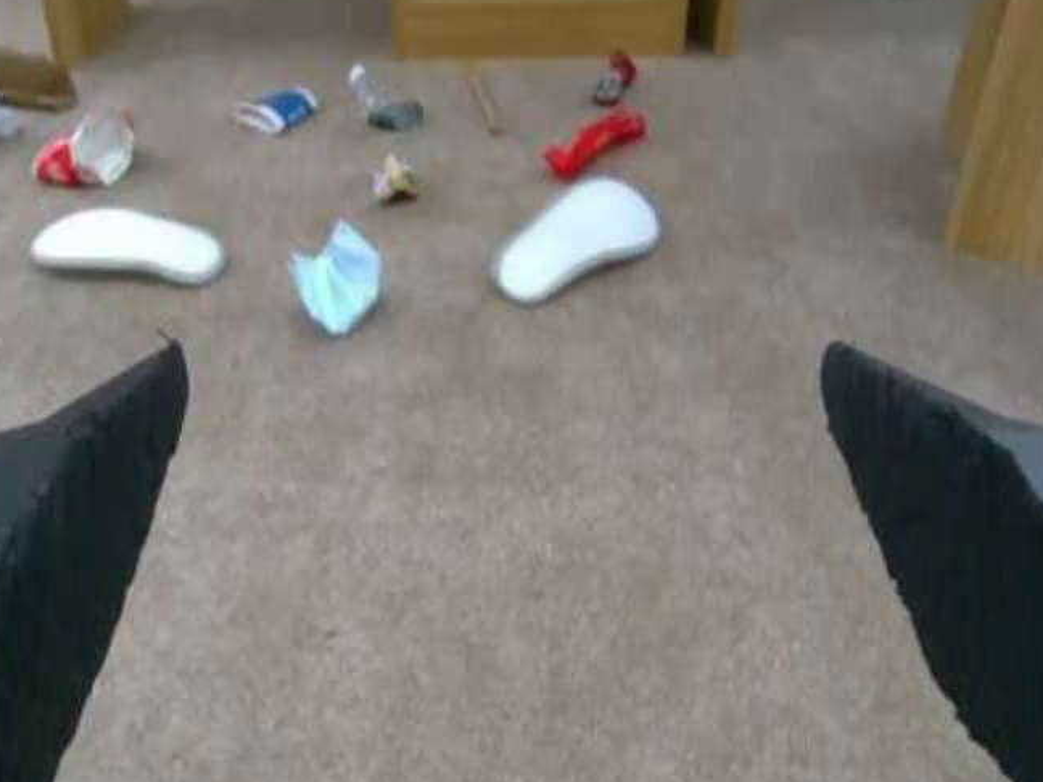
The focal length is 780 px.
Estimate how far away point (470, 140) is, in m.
1.278
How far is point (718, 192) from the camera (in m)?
1.134
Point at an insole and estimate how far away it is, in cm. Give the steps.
Position in the image: (102, 237)
Endpoints: (126, 271), (133, 212)
Apparent size = √((133 − 126)² + (271 − 212)²) = 59 px
Actual size ≈ 7.7 cm
Depth = focal length × actual size / apparent size = 780 × 7.7 / 59 = 101.8 cm
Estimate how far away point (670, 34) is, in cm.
153.1
